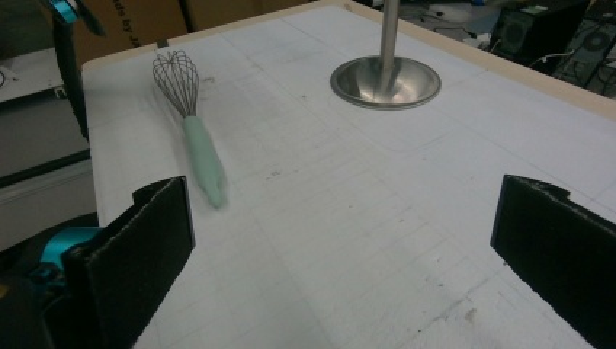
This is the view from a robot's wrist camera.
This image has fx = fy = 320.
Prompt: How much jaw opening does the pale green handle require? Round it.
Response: Probably around 3 cm.

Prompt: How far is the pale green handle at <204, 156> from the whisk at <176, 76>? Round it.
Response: Close to 24 cm.

